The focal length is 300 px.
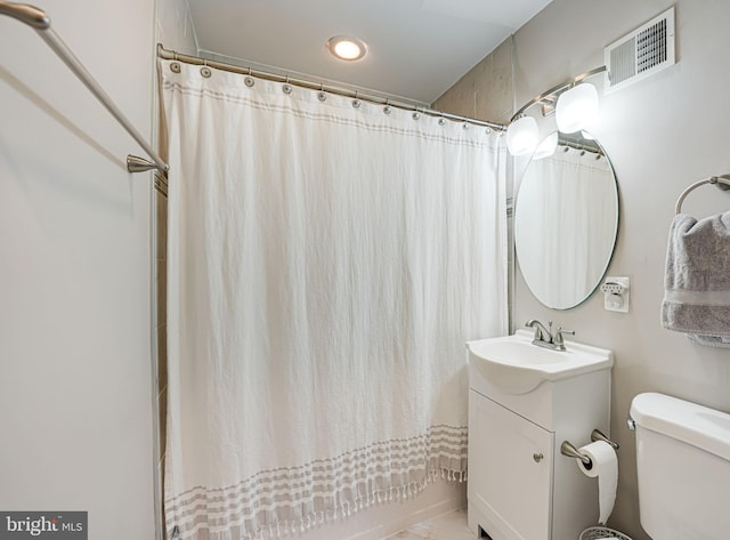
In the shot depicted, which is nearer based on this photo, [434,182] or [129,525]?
[129,525]

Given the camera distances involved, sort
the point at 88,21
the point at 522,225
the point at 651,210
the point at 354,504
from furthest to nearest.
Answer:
the point at 522,225 → the point at 354,504 → the point at 651,210 → the point at 88,21

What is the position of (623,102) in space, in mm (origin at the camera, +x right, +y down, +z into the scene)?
(998, -648, 1151)

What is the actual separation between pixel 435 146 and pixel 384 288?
2.49 ft

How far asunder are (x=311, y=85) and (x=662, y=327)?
1555 mm

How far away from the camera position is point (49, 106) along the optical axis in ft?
1.77

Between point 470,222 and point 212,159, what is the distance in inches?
48.3

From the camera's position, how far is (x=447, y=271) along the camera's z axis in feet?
5.02

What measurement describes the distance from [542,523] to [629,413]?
52 cm

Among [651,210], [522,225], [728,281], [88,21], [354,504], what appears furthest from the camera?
[522,225]

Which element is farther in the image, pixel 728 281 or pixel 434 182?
pixel 434 182

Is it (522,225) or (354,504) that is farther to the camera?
(522,225)

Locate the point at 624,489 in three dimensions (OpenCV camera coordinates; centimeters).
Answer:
(98, 83, 113)

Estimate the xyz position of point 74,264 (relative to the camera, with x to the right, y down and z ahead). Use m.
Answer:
(-0.60, -0.01, 0.62)

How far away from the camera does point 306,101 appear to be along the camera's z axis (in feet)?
4.10

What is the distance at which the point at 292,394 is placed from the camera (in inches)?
48.6

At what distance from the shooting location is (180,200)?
1098mm

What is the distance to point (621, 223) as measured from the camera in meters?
1.16

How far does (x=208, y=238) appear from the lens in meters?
1.11

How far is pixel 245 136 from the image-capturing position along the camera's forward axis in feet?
3.80

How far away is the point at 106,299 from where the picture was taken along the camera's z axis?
0.74m

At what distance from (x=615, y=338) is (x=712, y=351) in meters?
0.28

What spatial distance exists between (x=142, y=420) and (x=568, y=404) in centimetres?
144
